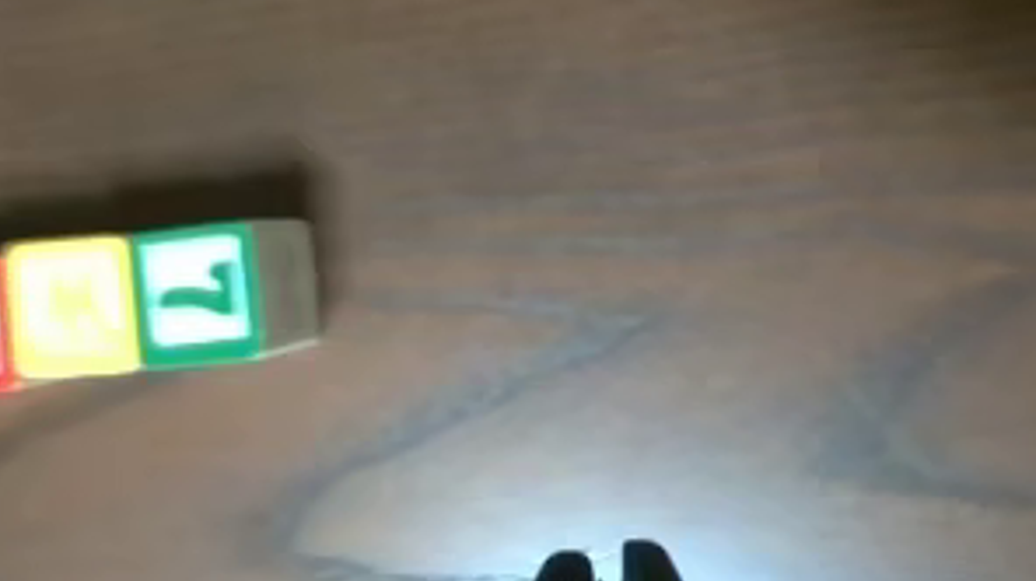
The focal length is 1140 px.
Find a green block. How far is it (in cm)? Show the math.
Location: (225, 278)
Edges: (139, 301), (314, 285)
Size in the image = √((314 − 139)² + (301 − 285)²) = 176 px
True size ≈ 3.8 cm
Depth = focal length × true size / size in the image = 1140 × 3.8 / 176 = 24.6 cm
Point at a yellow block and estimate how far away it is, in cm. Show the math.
Location: (71, 281)
Edges: (65, 239), (77, 375)
Size in the image = √((77 − 65)² + (375 − 239)²) = 137 px
True size ≈ 3.0 cm
Depth = focal length × true size / size in the image = 1140 × 3.0 / 137 = 25.0 cm
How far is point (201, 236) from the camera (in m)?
0.244
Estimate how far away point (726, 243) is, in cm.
25.3
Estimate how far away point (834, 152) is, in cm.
24.8
